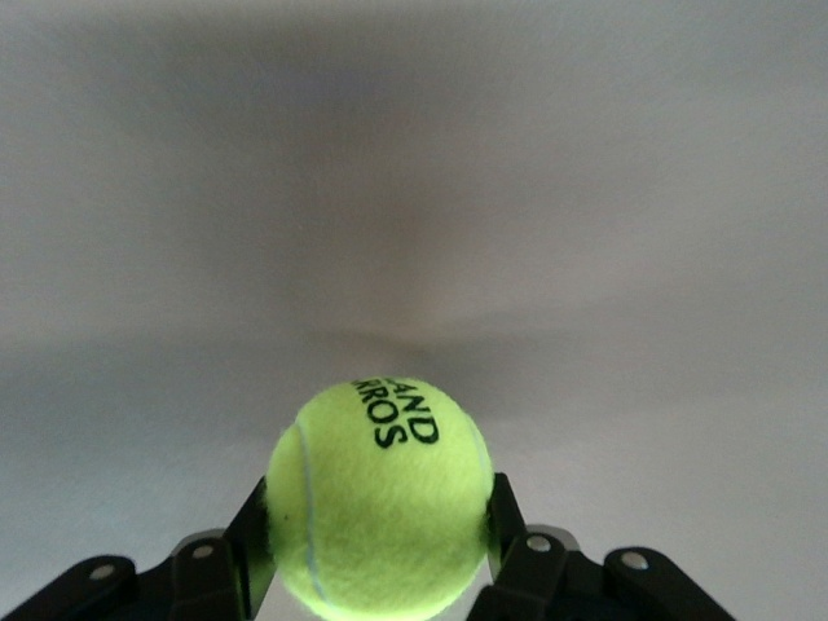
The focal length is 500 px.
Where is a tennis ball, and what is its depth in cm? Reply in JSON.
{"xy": [381, 478], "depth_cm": 12.8}
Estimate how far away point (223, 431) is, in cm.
21.4
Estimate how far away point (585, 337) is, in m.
0.189
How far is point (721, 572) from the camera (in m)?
0.275
